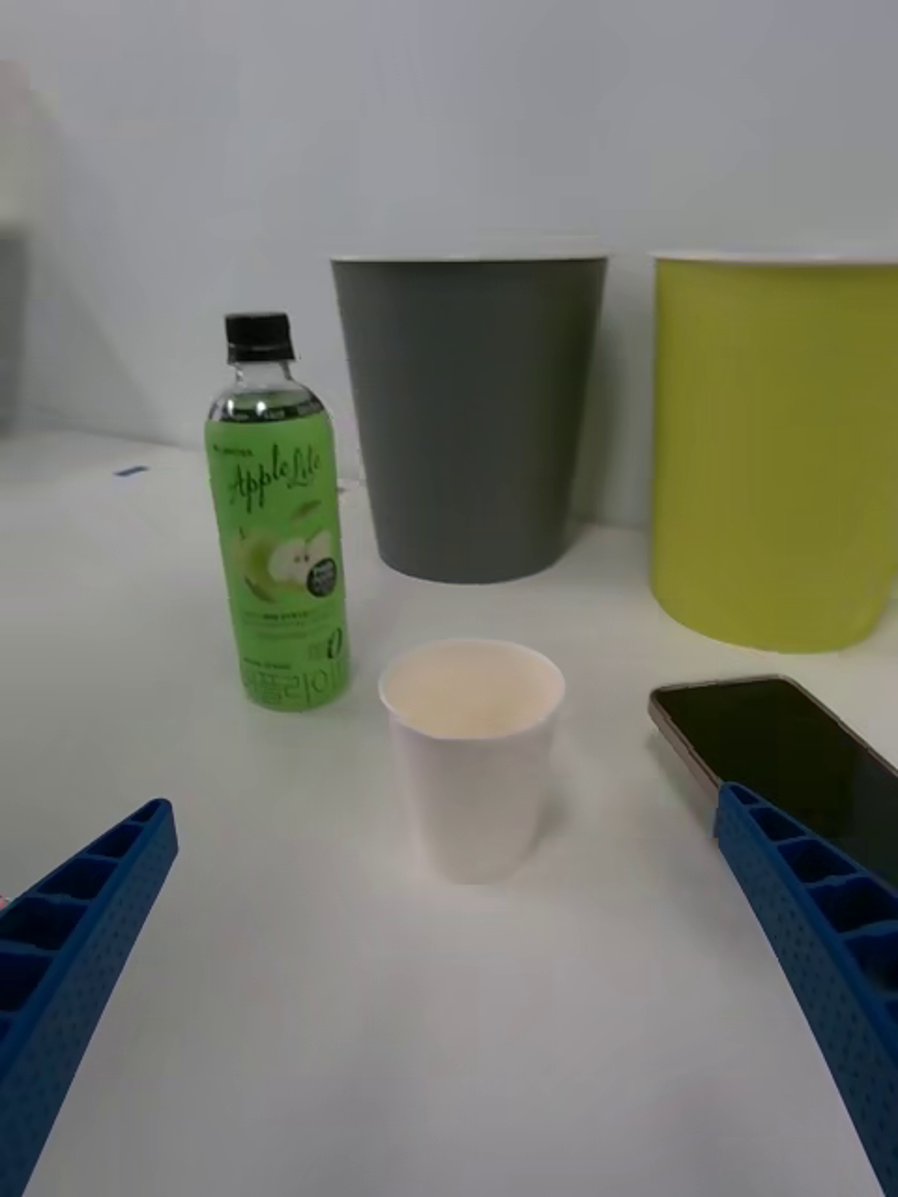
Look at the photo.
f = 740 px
> Suppose wrapping paper unrolled sideways across the frame reached the upright green bottle at <277, 543> first and the paper cup second. Which edge, right or left, did it start at?
left
> Of the upright green bottle at <277, 543> and the paper cup, how many sit further right in the photo than the paper cup: one or none?
none
